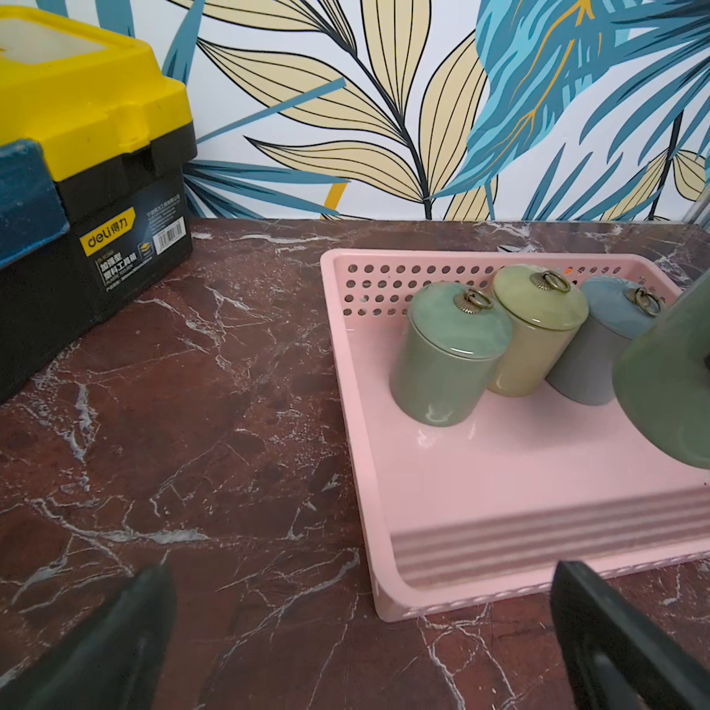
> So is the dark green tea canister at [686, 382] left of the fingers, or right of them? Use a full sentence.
Compared with the jaws, the dark green tea canister at [686, 382] is off to the right.
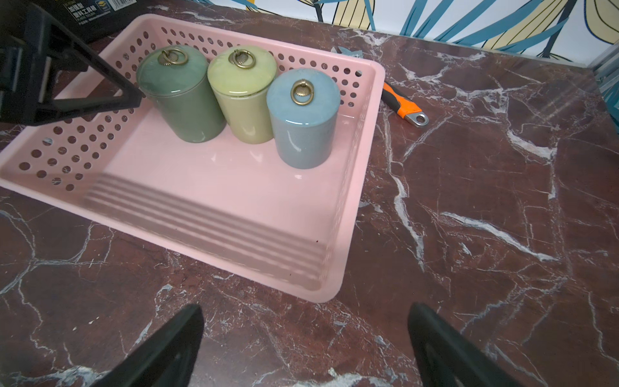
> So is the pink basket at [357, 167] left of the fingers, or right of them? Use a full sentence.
Compared with the jaws, the pink basket at [357, 167] is off to the right.
